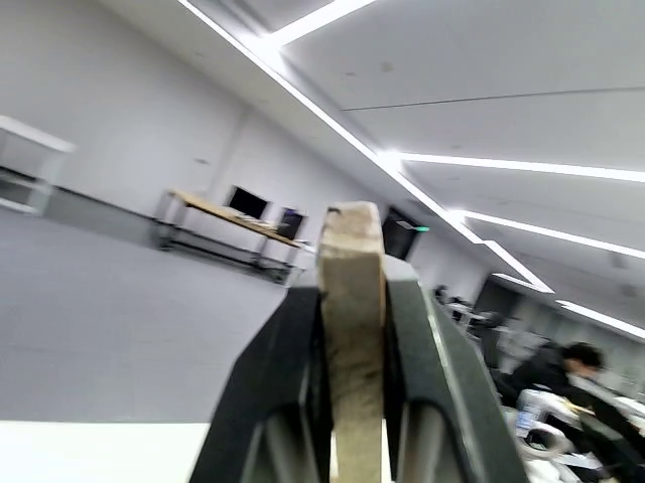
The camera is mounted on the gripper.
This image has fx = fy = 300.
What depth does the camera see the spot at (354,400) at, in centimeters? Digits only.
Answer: 7.4
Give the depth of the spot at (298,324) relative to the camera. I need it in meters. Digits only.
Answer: 0.065
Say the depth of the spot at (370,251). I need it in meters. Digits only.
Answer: 0.063
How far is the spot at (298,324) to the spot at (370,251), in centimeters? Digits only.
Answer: 2.2
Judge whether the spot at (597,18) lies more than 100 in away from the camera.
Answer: no
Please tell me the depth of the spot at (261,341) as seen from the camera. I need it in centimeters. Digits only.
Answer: 6.4
